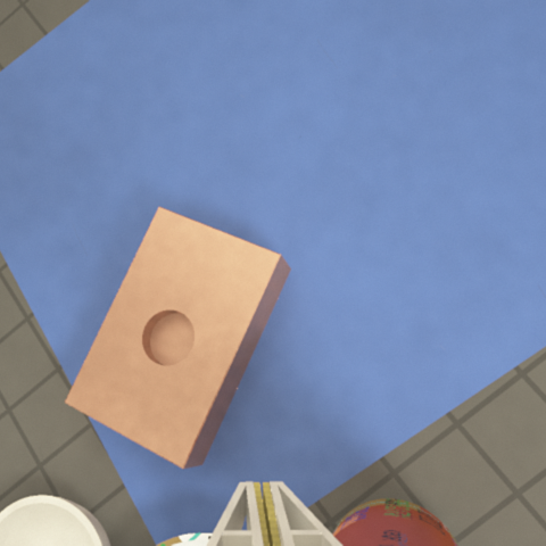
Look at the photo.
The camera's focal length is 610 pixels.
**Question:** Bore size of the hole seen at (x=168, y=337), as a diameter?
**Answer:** 24 mm

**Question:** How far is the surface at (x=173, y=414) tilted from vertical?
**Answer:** 90°

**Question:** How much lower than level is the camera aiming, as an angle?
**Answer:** 73°

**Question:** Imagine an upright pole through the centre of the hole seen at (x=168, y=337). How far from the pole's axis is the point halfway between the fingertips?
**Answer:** 80 mm

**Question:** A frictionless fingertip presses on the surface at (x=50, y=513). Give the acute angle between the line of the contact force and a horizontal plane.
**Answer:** 90°

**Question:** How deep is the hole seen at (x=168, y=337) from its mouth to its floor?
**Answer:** 9 mm

